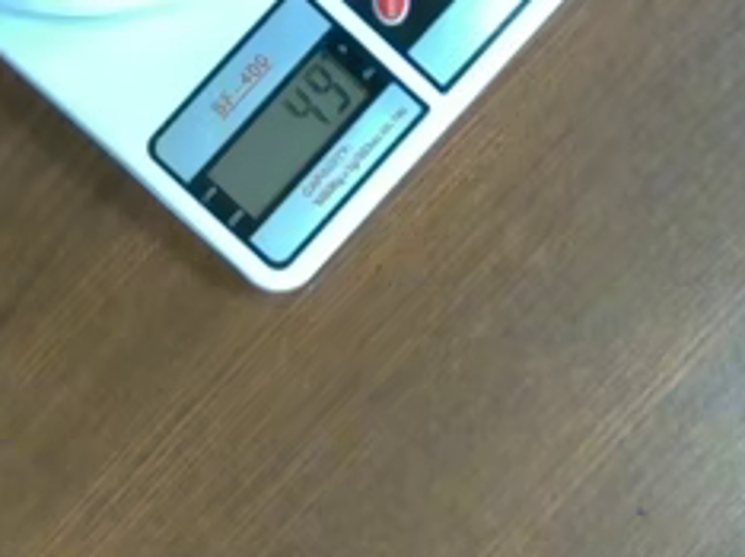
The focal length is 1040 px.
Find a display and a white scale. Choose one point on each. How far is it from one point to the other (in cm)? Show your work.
Display: at (316, 109), depth ≈ 31.0 cm
White scale: at (265, 55), depth ≈ 30.9 cm
Offset across the image ≈ 2.2 cm
Depth offset = 31.0 - 30.9 = 0.1 cm
Straight-line distance = sqrt(offset across the image^2 + depth offset^2) = sqrt(2.2^2 + 0.1^2) = 2.2 cm
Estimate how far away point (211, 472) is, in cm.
32.3
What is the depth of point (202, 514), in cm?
32.2
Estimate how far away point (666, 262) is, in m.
0.321
